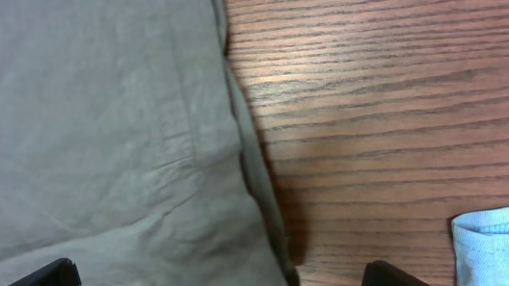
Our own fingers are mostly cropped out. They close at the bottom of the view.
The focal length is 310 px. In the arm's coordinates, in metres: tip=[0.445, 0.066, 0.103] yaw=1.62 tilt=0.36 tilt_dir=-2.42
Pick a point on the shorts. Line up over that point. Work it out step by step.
Shorts: at (78, 115)
Going straight down, the gripper lands at: (259, 191)
Offset right in the picture: about -0.132 m
Offset up in the picture: about 0.049 m
Picture right, in the arm's axes = (cos(yaw), sin(yaw)) = (cos(1.62), sin(1.62)) = (-0.049, 0.999)
Picture up, in the arm's axes = (-sin(yaw), cos(yaw)) = (-0.999, -0.049)
Move = offset right * picture right + offset up * picture up = -0.132 * (-0.049, 0.999) + 0.049 * (-0.999, -0.049) = (-0.042, -0.134) m
New position = tip + move = (0.445, 0.066) + (-0.042, -0.134) = (0.403, -0.068) m
Distance to move = sqrt((-0.042)^2 + (-0.134)^2) = 0.140 m
Lined up to begin with (within 0.02 m)? 0.140 >= 0.02, so no
